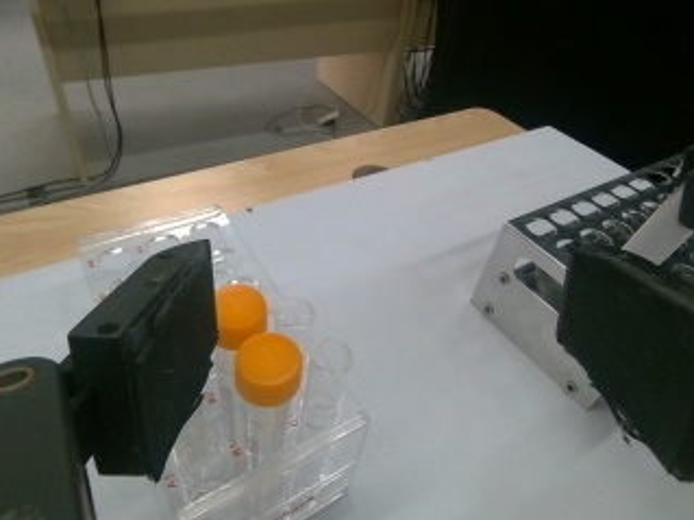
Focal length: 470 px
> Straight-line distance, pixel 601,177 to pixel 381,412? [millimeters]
380 millimeters
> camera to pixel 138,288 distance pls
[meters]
0.076 meters
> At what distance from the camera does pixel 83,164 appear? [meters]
1.471 meters
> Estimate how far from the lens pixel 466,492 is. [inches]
9.5 inches
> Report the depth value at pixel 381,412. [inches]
10.6 inches
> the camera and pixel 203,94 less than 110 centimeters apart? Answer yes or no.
No
